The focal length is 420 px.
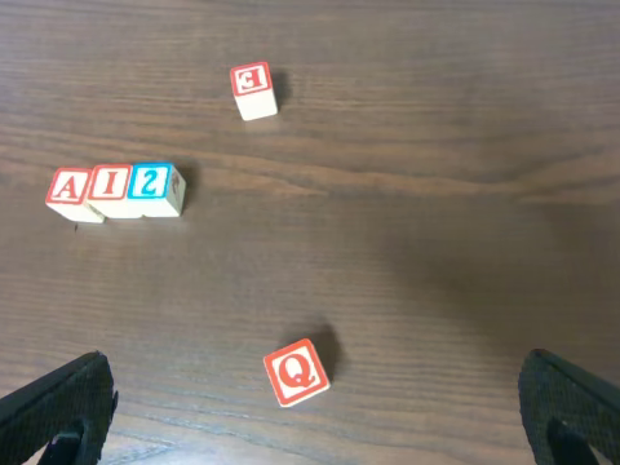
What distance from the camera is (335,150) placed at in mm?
330

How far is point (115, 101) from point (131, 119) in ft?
0.09

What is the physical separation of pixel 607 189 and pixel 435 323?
6.33 inches

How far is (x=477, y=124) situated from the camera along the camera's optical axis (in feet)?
1.07

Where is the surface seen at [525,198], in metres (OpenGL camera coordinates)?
(0.155, 0.025, -0.300)

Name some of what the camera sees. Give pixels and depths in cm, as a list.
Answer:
- red block [249, 88]: 32.2 cm

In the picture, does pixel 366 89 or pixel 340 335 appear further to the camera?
pixel 366 89

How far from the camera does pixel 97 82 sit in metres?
0.38

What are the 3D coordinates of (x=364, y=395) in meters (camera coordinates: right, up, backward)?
(0.034, -0.102, -0.261)

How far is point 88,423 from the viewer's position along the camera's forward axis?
89mm

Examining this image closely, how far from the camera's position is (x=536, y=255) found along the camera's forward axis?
28.4 centimetres

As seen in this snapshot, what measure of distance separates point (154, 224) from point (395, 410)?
0.22 metres

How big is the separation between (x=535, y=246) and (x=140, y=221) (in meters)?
0.29

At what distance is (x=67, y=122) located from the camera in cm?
36.5

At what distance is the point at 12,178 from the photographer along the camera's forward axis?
34.8 cm

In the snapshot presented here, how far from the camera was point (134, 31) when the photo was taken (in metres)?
0.40

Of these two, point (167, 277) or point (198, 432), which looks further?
point (167, 277)

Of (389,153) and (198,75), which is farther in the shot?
(198,75)
